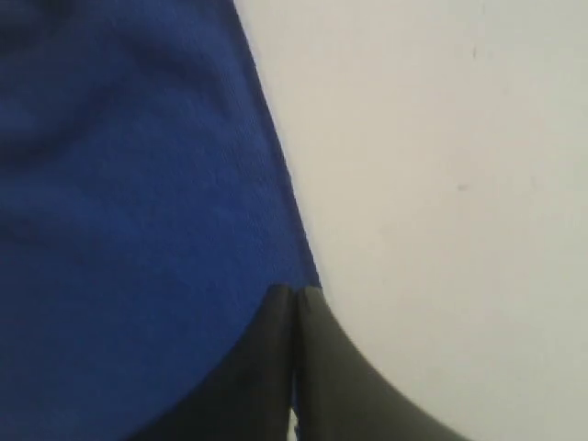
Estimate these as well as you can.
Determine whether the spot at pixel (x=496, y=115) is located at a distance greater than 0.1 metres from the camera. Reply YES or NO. YES
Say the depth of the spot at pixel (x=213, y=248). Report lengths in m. 0.197 metres
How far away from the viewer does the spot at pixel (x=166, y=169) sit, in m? 0.193 metres
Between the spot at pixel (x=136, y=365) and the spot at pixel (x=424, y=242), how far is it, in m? 0.140 metres
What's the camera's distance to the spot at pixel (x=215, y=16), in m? 0.188 metres
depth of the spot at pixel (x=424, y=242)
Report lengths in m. 0.212 metres
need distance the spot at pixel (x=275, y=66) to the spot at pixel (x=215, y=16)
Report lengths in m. 0.031 metres
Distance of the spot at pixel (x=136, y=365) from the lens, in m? 0.197 metres
